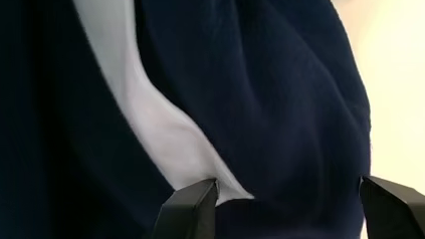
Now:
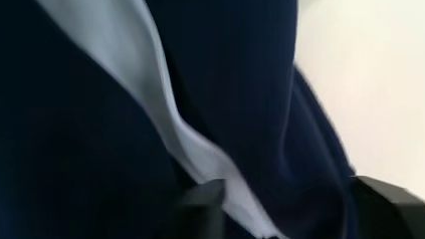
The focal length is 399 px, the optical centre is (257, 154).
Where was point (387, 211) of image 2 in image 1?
on the gripper
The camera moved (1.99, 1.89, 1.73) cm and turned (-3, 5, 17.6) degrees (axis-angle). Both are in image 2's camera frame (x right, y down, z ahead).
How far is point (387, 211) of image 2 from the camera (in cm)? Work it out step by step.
In image 1: it moves with the camera, so can't triangulate
Depth ≈ 7.4 cm
